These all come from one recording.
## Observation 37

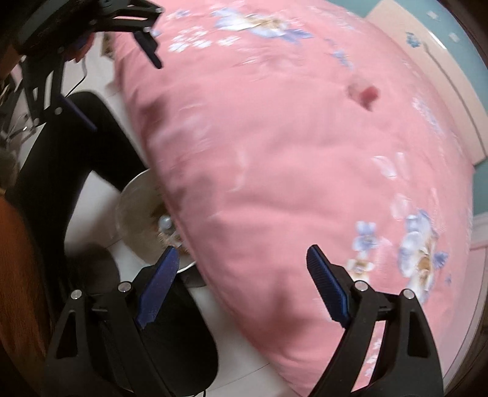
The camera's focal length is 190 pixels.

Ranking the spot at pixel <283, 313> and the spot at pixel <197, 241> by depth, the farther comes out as the spot at pixel <197, 241>.
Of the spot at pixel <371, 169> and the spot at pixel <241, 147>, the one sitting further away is the spot at pixel <371, 169>.
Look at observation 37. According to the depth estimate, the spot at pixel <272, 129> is 19.6 cm from the camera.
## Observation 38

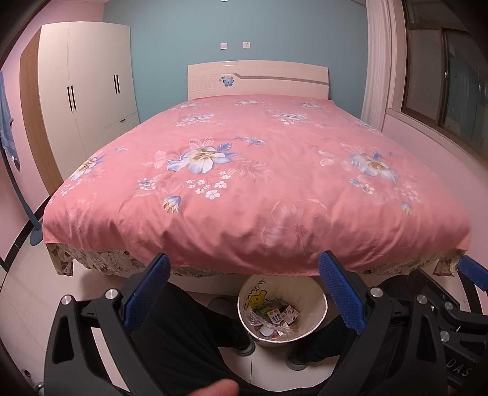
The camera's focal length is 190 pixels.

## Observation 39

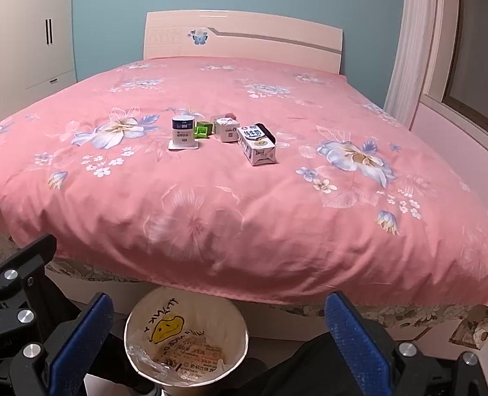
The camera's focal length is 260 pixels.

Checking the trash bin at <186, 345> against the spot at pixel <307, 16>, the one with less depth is the trash bin at <186, 345>.
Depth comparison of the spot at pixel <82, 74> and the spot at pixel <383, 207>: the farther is the spot at pixel <82, 74>.
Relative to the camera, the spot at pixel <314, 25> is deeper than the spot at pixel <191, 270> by 151.6 cm.
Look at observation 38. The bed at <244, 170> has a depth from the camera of 50.0 cm.
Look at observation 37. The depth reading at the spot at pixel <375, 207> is 20.1 cm.
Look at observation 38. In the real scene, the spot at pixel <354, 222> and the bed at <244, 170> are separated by 31.1 cm, point to point.
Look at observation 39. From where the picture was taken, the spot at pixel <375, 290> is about 40.5 cm away.
